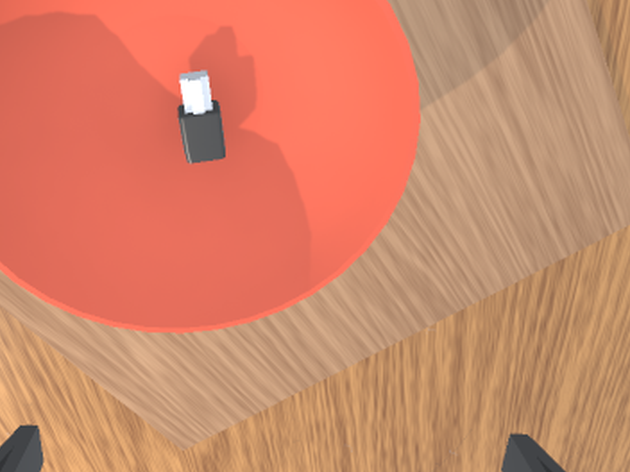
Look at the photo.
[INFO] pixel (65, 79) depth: 274 millimeters.
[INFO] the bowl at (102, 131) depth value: 293 millimeters.
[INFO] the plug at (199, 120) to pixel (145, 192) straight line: 50 millimeters.
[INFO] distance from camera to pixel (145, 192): 313 millimeters.
